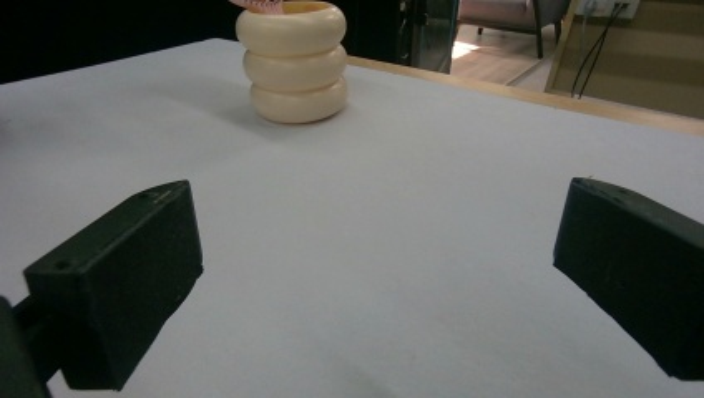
Quick one: how much further out is the point at (600, 140) than the point at (442, 186)? Answer in a sentence.
Answer:
From the camera, the point at (600, 140) is more distant than the point at (442, 186) by 5.2 centimeters.
Work out which of the point at (183, 19) and the point at (337, 145) is closer to the camera. Answer in a sentence.
Answer:
From the camera's viewpoint, the closer of the point at (183, 19) and the point at (337, 145) is the point at (337, 145).
The point at (542, 82) — depth? Answer in a sentence.
Answer:
From the lens, the point at (542, 82) is about 250.5 centimeters away.
